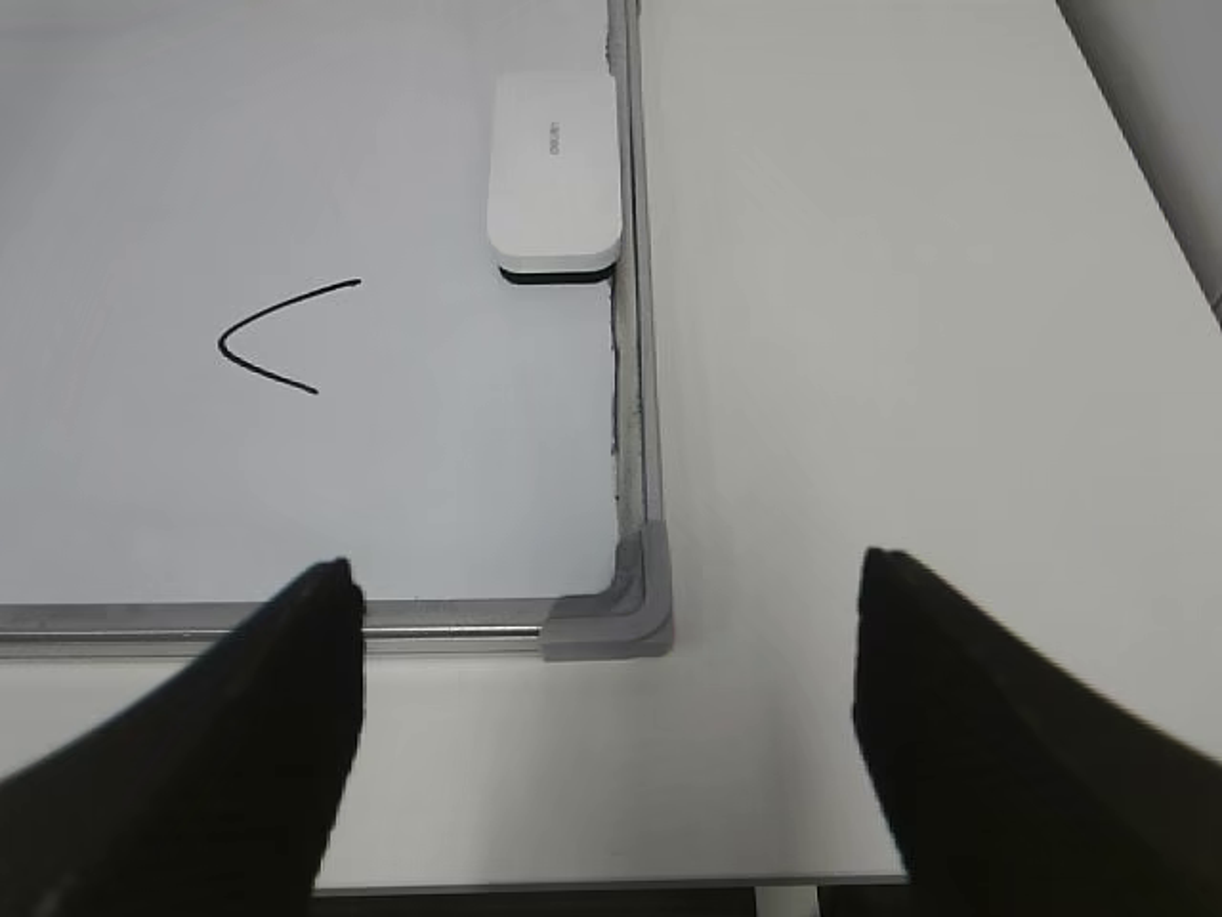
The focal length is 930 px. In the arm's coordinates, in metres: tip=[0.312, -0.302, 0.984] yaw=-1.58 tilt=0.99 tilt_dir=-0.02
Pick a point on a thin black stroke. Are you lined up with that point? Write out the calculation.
Thin black stroke: pixel (354, 281)
Spot straight below the gripper: (591, 863)
Error right in the picture: about -0.108 m
Error up in the picture: about 0.250 m
Picture right, in the arm's axes = (cos(yaw), sin(yaw)) = (cos(-1.58), sin(-1.58)) = (-0.009, -1.000)
Picture up, in the arm's axes = (-sin(yaw), cos(yaw)) = (1.000, -0.009)
Move = error right * picture right + error up * picture up = -0.108 * (-0.009, -1.000) + 0.250 * (1.000, -0.009) = (0.251, 0.106) m
New position = tip + move = (0.312, -0.302) + (0.251, 0.106) = (0.563, -0.196) m
Length of the move = sqrt(0.251^2 + 0.106^2) = 0.272 m
Lined up (within 0.02 m)? 0.272 >= 0.02, so no
